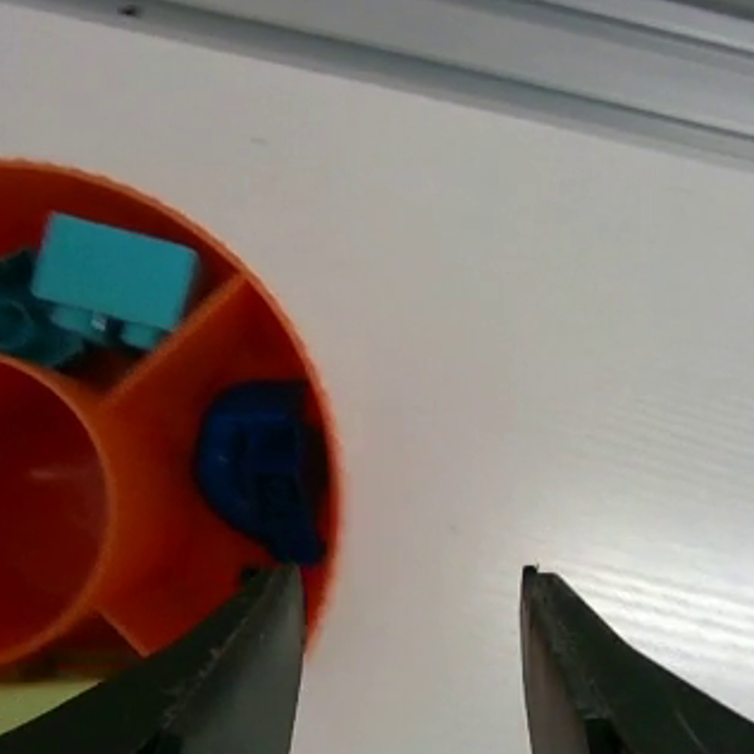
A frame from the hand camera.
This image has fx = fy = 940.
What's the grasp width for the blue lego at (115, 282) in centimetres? Approximately 3.3 cm
